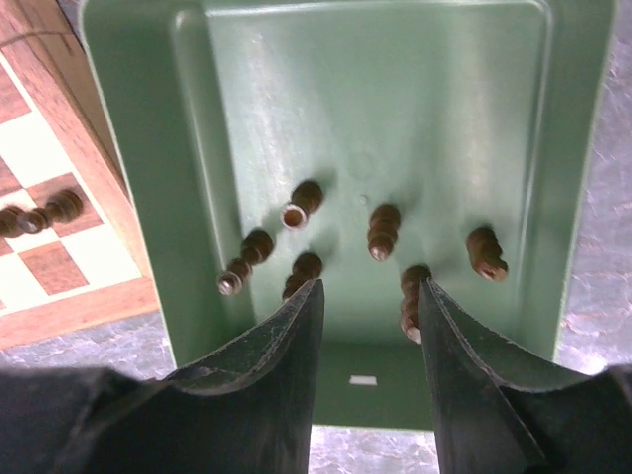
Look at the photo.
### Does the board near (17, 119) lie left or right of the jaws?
Left.

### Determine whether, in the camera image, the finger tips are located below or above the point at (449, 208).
Below.

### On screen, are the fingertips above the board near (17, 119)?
No.

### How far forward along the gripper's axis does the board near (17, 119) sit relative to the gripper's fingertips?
9.2 cm.

